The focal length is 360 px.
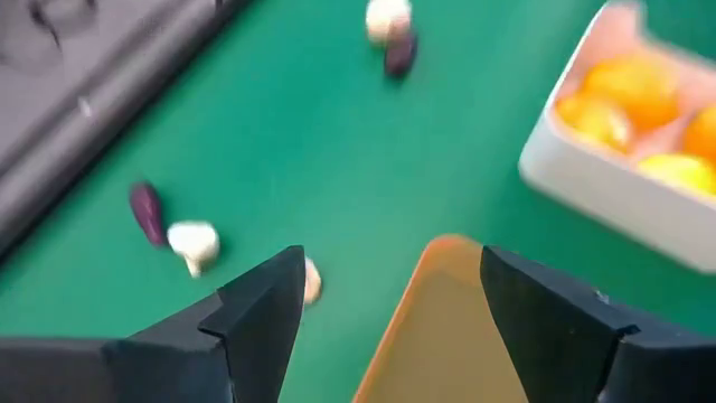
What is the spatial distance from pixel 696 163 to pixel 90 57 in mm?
542

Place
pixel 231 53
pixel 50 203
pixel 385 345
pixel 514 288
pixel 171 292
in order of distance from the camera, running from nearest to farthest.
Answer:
pixel 514 288, pixel 385 345, pixel 171 292, pixel 50 203, pixel 231 53

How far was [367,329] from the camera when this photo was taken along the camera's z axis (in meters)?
0.272

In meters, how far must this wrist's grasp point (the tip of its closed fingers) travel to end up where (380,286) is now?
0.179

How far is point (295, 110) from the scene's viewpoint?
346 mm

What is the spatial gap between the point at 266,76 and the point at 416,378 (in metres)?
0.304

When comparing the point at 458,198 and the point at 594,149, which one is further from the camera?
the point at 458,198

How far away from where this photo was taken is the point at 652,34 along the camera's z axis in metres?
0.363

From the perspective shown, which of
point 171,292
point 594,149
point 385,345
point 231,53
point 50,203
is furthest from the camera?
point 231,53

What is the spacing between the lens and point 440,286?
0.279 m

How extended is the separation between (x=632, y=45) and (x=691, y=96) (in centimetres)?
6.6

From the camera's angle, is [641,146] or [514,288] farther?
[641,146]

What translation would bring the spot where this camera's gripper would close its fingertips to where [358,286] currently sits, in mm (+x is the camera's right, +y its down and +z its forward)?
(-12, 44, 174)

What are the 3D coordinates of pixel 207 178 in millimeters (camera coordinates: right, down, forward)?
(-137, -24, 324)

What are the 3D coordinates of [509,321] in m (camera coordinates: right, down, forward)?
(0.037, 0.029, 0.091)

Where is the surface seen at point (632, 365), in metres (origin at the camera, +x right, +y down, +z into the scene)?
(0.042, 0.025, 0.055)

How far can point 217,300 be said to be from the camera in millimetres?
70

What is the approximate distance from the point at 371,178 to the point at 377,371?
0.504 ft

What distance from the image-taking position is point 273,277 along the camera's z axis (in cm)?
8.2

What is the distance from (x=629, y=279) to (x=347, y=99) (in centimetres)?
28.1

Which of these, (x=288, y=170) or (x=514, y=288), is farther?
(x=288, y=170)

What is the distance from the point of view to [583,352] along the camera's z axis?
65 mm

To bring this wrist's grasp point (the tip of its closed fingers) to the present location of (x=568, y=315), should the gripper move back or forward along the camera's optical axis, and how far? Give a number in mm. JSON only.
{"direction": "back", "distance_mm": 41}

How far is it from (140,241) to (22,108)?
19.6 cm

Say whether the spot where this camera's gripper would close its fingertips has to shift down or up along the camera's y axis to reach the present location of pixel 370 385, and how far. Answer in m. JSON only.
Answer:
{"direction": "down", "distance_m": 0.109}

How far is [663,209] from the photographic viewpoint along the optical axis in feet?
0.785

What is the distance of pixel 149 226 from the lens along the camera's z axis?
29.3 cm
